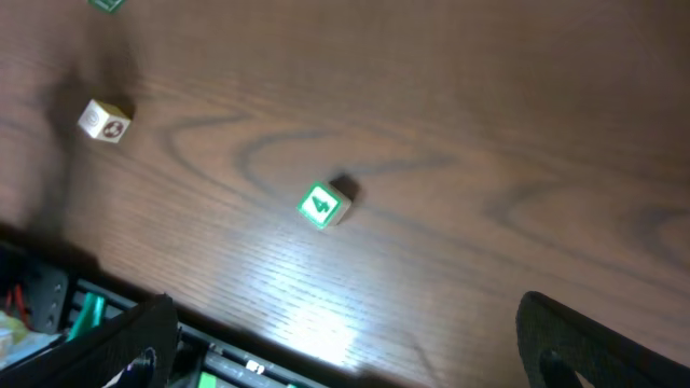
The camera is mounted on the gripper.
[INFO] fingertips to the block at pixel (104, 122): 37 centimeters
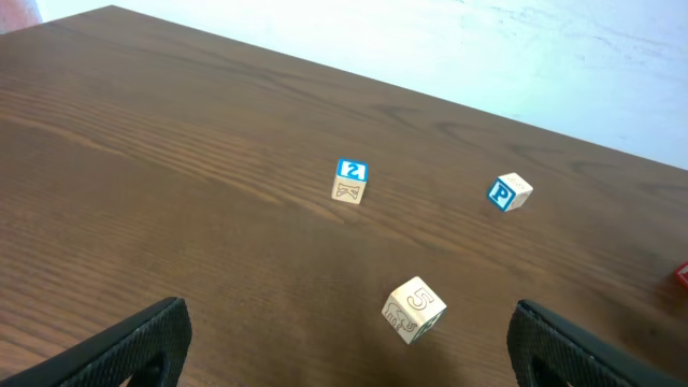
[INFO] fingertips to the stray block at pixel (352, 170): 25 centimeters
